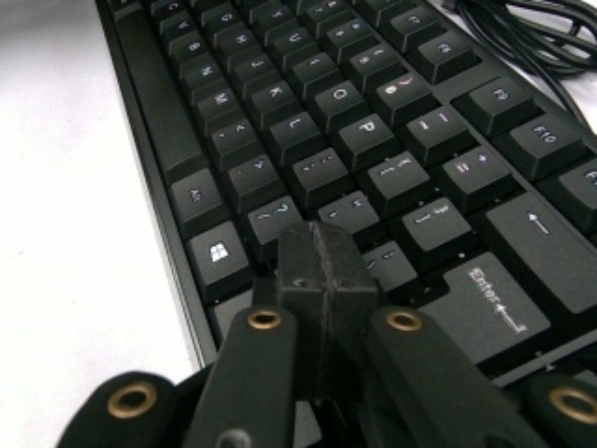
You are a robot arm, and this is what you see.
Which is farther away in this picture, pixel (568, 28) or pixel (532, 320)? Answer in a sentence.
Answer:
I'd go with pixel (568, 28).
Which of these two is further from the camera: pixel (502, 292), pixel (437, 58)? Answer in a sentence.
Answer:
That's pixel (437, 58).
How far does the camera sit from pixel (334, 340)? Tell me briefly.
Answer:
Roughly 0.072 m.
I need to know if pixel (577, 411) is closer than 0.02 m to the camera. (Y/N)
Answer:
N
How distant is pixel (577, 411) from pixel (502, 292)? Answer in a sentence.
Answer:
I'd say 0.050 m.
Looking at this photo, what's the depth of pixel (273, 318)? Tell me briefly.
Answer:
0.067 m, roughly.
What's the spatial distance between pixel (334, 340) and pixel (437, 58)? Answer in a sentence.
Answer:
I get 0.112 m.
